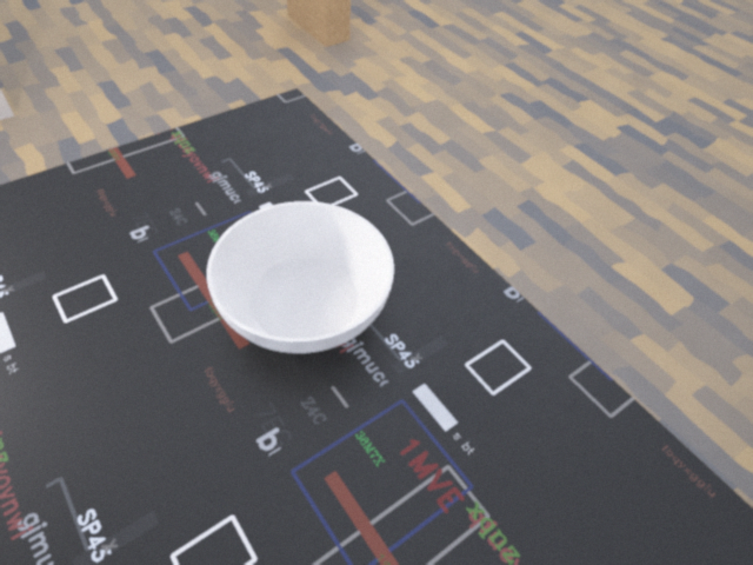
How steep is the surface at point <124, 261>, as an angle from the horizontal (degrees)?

~0°.

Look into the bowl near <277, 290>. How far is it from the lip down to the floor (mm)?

~43 mm.

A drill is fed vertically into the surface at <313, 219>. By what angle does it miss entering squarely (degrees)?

~72°.

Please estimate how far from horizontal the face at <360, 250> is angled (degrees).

~56°.

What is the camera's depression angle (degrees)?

~50°.

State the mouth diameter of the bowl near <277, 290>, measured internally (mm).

~140 mm.

